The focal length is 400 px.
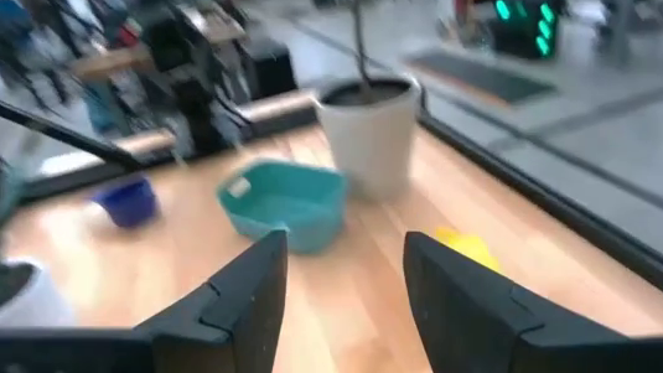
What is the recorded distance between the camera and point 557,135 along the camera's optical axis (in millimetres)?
2256

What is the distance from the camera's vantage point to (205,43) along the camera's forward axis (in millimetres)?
525

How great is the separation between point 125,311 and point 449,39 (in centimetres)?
430.9

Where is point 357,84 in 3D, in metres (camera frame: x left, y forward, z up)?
(-0.034, 0.550, 0.138)

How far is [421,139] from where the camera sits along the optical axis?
65.9cm

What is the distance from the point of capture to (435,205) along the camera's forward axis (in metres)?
0.502

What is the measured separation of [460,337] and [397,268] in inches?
13.96

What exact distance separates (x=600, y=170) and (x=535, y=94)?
3.222 ft

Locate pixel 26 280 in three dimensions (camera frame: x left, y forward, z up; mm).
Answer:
(312, 392, -96)

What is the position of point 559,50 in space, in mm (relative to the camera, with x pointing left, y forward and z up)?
(-1873, 3396, 1125)

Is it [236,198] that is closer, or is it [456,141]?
[236,198]

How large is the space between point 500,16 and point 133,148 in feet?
11.957

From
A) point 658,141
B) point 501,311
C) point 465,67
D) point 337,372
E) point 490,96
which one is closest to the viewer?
point 501,311

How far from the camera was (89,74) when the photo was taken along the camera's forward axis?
67.50 inches

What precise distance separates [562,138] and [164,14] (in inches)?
88.79

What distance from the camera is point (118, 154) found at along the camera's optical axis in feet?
2.293

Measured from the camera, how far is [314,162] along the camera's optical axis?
65.7 centimetres

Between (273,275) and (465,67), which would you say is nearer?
(273,275)

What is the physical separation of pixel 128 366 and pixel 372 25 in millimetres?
5607

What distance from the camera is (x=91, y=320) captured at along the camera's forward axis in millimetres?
426

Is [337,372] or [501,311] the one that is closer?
[501,311]

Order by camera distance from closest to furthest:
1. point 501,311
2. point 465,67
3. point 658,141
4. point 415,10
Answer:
point 501,311, point 658,141, point 465,67, point 415,10

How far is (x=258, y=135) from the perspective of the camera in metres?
0.780
